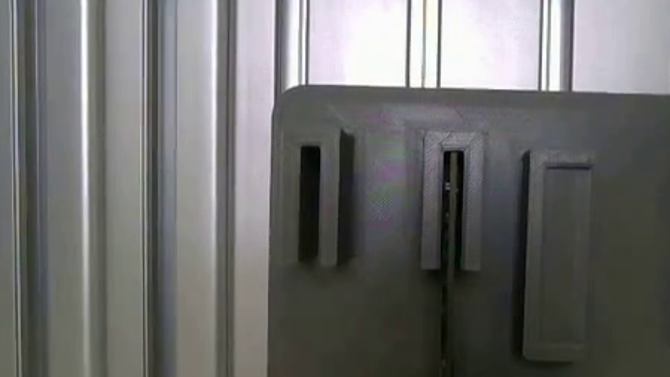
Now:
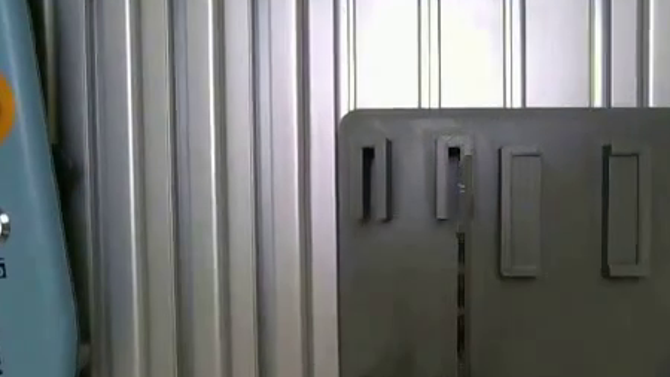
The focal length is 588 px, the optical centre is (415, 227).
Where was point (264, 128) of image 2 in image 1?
[164, 109]
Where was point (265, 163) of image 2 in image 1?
[165, 162]
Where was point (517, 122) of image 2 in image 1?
[556, 115]
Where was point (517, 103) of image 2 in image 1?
[556, 85]
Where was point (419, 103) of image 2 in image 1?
[406, 78]
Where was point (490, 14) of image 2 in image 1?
out of view
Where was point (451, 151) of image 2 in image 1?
[449, 156]
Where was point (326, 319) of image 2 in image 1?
out of view
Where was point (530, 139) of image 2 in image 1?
[577, 141]
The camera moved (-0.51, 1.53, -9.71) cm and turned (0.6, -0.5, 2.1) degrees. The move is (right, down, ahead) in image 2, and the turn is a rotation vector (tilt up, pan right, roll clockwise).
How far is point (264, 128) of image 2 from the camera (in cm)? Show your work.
Match in image 1: (164, 109)
Lens distortion: small
With the camera's turn undone = (164, 109) rotated by (-0.6, 0.5, -2.1) degrees = (167, 125)
Parallax in x = 167 - 264 = -97 px
Pixels from centre = 167 - 415 = -248 px
Depth = (focal length * move right - pixels from centre * move ahead) / parallax = (588 * (-0.51) - (-248) * (-9.71)) / (-97) = (-299.88 - 2408.08) / (-97) = -2707.96 / (-97) = 27.9 cm
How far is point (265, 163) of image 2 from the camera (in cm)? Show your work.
Match in image 1: (165, 162)
Lens distortion: small
With the camera's turn undone = (165, 162) rotated by (-0.6, 0.5, -2.1) degrees = (169, 178)
Parallax in x = 169 - 265 = -96 px
Pixels from centre = 169 - 415 = -246 px
Depth = (focal length * move right - pixels from centre * move ahead) / parallax = (588 * (-0.51) - (-246) * (-9.71)) / (-96) = (-299.88 - 2388.66) / (-96) = -2688.54 / (-96) = 28.0 cm
